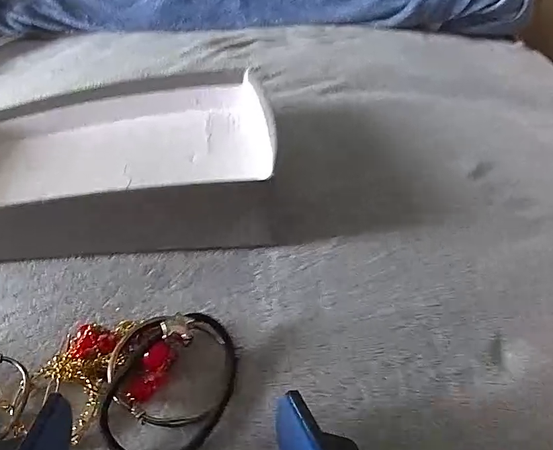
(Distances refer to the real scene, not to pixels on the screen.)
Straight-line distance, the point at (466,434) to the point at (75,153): 30.7cm.
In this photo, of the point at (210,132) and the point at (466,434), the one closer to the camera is the point at (466,434).
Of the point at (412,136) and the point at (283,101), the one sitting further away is the point at (283,101).
